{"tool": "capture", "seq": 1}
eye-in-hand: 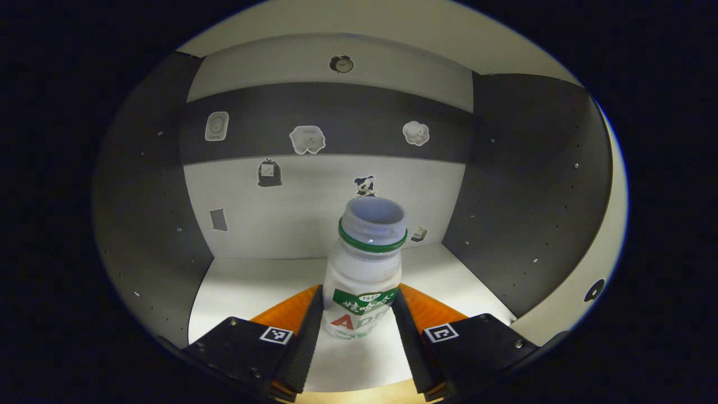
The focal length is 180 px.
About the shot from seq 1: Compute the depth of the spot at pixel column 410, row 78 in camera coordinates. 18.7cm
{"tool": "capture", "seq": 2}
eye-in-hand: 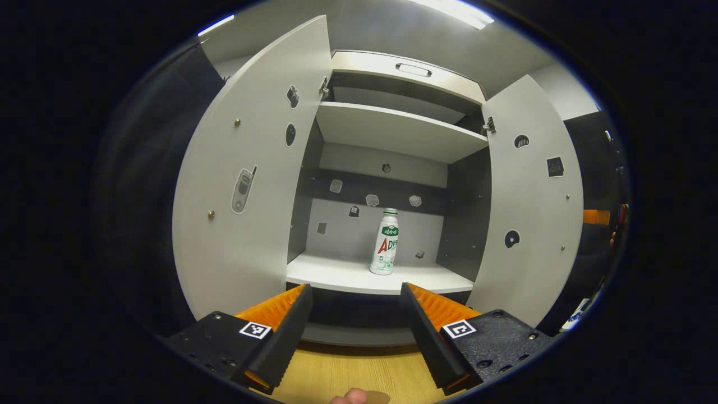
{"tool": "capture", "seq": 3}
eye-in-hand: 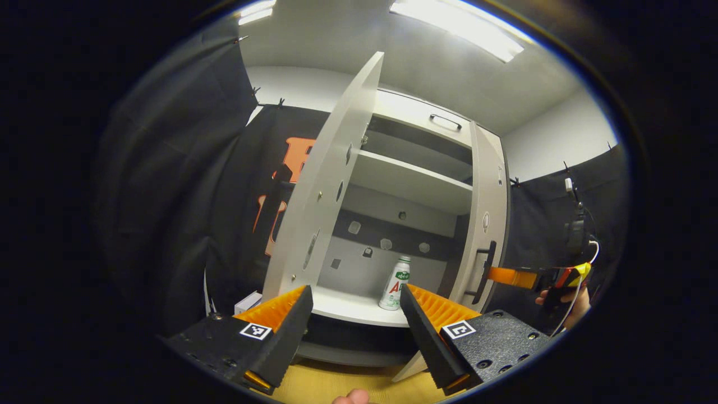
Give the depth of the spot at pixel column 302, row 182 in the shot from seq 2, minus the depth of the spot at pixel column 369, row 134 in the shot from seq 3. -12.4cm
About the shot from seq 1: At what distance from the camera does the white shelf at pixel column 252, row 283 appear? 22.7cm
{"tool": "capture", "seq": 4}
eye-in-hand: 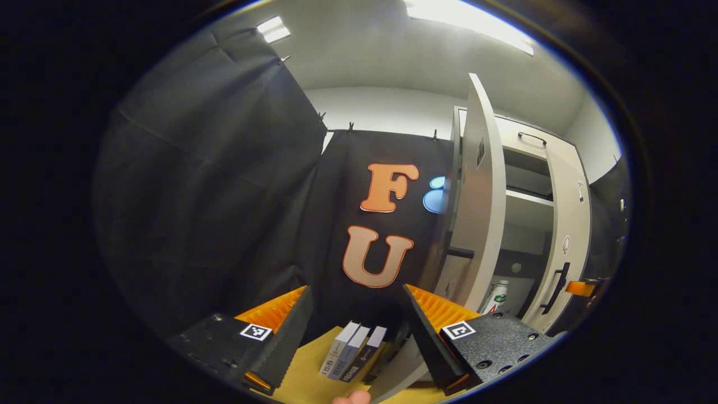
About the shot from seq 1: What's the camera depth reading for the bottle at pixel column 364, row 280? 8.7cm
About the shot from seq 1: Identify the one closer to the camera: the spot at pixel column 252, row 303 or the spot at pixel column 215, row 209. the spot at pixel column 252, row 303
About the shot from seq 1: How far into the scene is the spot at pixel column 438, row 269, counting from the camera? 29.6cm
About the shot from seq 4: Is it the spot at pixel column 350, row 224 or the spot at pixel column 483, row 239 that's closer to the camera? the spot at pixel column 483, row 239
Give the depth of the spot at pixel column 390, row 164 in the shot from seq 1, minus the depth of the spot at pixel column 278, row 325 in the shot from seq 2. 18.0cm
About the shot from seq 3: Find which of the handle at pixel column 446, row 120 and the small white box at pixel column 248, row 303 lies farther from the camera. the handle
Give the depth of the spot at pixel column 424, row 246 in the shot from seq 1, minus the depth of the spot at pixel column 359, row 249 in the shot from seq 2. -24.7cm
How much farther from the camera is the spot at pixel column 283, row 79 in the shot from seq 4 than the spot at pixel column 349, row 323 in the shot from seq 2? 11.4cm
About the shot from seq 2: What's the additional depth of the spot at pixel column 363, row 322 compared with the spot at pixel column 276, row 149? 22.0cm
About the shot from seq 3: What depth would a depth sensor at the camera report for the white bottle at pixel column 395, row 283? 45.4cm
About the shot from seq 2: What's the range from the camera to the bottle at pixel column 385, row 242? 44.5cm
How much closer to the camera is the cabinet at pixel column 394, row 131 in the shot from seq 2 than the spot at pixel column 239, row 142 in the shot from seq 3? 30.8cm
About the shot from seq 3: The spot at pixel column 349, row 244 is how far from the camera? 63.7cm
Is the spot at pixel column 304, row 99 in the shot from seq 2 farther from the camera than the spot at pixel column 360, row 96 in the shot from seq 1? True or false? true
